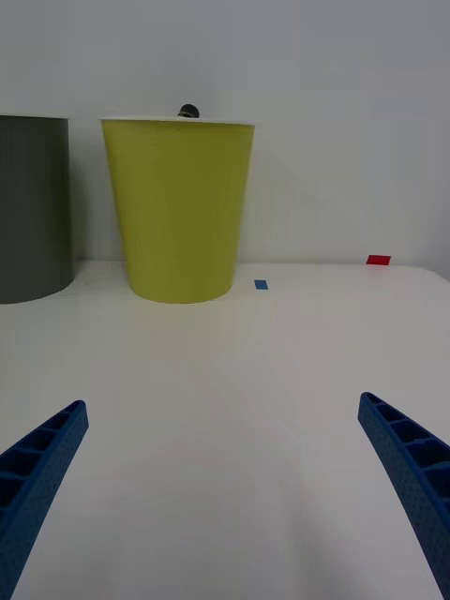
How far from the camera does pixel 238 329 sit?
448 millimetres

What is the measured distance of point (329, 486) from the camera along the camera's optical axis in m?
0.252

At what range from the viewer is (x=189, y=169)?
42.0 centimetres

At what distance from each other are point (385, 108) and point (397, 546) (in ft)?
1.954

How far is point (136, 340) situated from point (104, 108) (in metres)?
0.371

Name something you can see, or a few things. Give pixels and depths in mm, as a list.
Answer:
- gray bin (32,211): 453 mm
- black bottle cap (189,111): 537 mm
- light green bin (177,211): 444 mm

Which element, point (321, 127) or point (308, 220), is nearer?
point (321, 127)

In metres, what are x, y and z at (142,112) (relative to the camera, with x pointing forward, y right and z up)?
(0.557, -0.123, 0.288)

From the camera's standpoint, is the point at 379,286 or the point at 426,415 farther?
the point at 379,286

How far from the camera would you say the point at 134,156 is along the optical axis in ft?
1.371

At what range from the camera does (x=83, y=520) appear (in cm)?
22.3

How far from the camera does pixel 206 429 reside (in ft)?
0.971

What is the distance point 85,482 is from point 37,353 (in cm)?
18.1

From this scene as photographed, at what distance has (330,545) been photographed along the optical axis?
0.708ft

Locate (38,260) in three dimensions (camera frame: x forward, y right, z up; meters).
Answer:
(0.482, -0.244, 0.054)

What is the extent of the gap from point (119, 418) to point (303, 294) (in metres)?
0.340

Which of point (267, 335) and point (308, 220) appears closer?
point (267, 335)

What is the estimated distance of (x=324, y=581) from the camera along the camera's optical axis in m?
0.198
